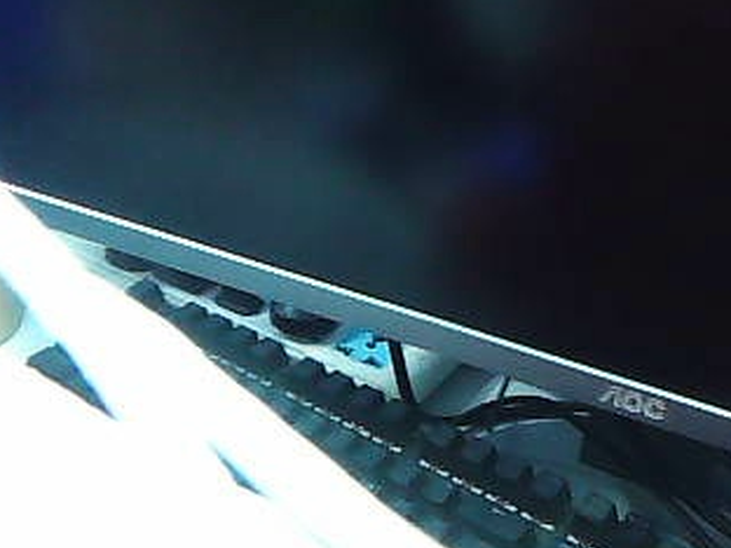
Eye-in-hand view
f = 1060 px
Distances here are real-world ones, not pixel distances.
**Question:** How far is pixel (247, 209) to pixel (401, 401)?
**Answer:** 15 cm

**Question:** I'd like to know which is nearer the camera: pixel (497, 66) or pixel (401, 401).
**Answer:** Pixel (497, 66)

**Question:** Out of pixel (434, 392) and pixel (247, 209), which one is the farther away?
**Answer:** Pixel (434, 392)

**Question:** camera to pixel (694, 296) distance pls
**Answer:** 36 cm

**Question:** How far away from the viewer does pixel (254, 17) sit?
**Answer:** 40 cm

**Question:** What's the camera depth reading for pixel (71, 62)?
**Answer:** 45 cm

